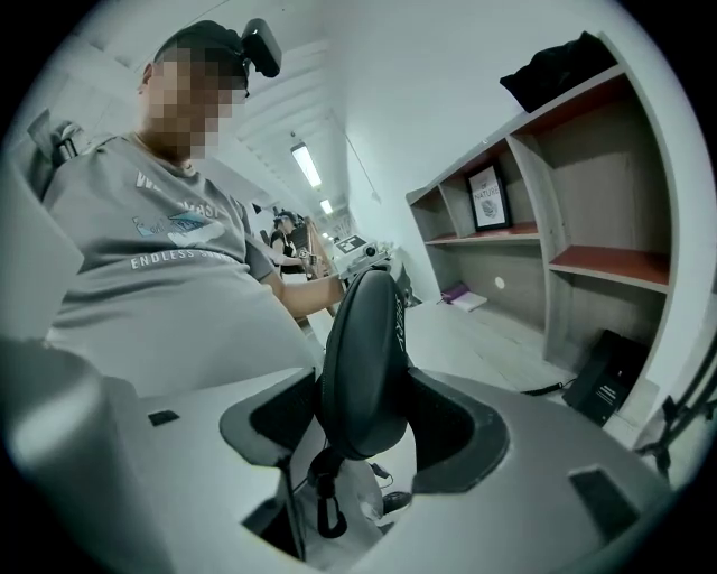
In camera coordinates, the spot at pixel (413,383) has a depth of 9.0 centimetres.
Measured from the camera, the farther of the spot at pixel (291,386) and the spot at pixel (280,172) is the spot at pixel (280,172).
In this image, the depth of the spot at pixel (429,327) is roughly 73.6 centimetres.
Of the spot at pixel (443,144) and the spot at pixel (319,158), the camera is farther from the spot at pixel (319,158).
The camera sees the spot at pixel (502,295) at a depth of 58.0 centimetres.
